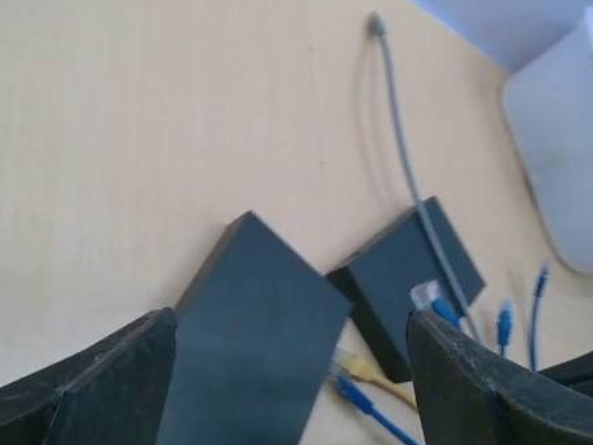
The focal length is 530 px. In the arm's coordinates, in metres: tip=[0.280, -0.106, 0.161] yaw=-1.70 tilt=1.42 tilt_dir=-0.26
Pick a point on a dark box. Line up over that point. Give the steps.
Dark box: pixel (261, 317)
Spot straight below the gripper: (99, 410)
Offset right in the image ≈ 0.078 m
Offset up in the image ≈ 0.062 m
Image right, in the arm's axes = (cos(yaw), sin(yaw)) = (cos(-1.70), sin(-1.70)) = (-0.129, -0.992)
Image up, in the arm's axes = (-sin(yaw), cos(yaw)) = (0.992, -0.129)
Move = offset right × image right + offset up × image up = 0.078 × (-0.129, -0.992) + 0.062 × (0.992, -0.129) = (0.051, -0.085) m
Target = tip + move = (0.280, -0.106) + (0.051, -0.085) = (0.331, -0.191) m
Length of the move = √(0.051² + (-0.085)²) = 0.099 m
Lined up before moving (within 0.02 m)? 0.099 ≥ 0.02, so no
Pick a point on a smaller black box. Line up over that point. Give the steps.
Smaller black box: pixel (378, 277)
Spot straight below the gripper: (99, 410)
Offset right in the image ≈ 0.177 m
Offset up in the image ≈ 0.116 m
Image right, in the arm's axes = (cos(yaw), sin(yaw)) = (cos(-1.70), sin(-1.70)) = (-0.129, -0.992)
Image up, in the arm's axes = (-sin(yaw), cos(yaw)) = (0.992, -0.129)
Move = offset right × image right + offset up × image up = 0.177 × (-0.129, -0.992) + 0.116 × (0.992, -0.129) = (0.092, -0.191) m
Target = tip + move = (0.280, -0.106) + (0.092, -0.191) = (0.372, -0.297) m
Length of the move = √(0.092² + (-0.191)²) = 0.212 m
Lined up before moving (within 0.02 m)? 0.212 ≥ 0.02, so no
